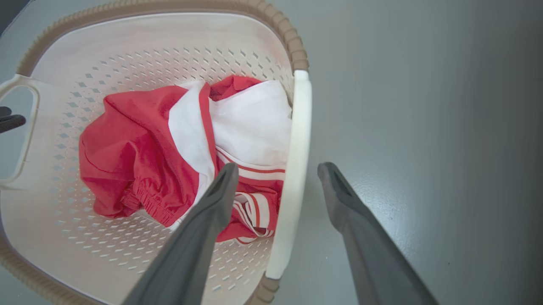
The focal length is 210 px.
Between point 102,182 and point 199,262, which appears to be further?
point 102,182

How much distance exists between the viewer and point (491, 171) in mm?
200

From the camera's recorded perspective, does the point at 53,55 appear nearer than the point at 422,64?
Yes

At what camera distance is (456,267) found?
0.632ft

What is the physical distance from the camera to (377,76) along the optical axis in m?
0.246

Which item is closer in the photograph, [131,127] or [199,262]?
[199,262]

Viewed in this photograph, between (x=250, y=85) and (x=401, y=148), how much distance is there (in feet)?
0.584

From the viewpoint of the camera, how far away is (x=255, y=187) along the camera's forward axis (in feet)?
0.710

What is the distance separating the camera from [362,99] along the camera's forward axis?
24.5 centimetres

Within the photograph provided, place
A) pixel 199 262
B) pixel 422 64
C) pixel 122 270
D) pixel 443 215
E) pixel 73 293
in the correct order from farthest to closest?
1. pixel 422 64
2. pixel 443 215
3. pixel 122 270
4. pixel 73 293
5. pixel 199 262

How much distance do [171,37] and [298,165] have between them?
6.83 inches

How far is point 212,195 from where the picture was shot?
86mm

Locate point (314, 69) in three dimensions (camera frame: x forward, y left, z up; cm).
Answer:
(26.6, -5.5, 10.4)

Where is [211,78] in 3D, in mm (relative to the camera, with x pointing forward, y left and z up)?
(236, 69, 82)

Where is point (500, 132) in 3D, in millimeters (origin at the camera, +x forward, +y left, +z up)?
(205, -238, 19)

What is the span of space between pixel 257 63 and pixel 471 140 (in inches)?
9.21

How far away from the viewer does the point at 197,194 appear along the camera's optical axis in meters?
0.217

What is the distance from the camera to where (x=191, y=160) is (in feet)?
0.704

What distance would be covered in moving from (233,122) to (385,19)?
23.3 centimetres

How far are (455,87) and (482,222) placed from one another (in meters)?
0.145

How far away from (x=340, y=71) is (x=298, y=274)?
0.803 ft

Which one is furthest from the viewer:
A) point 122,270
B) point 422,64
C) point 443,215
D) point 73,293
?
point 422,64

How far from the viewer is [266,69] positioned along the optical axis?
0.197 metres
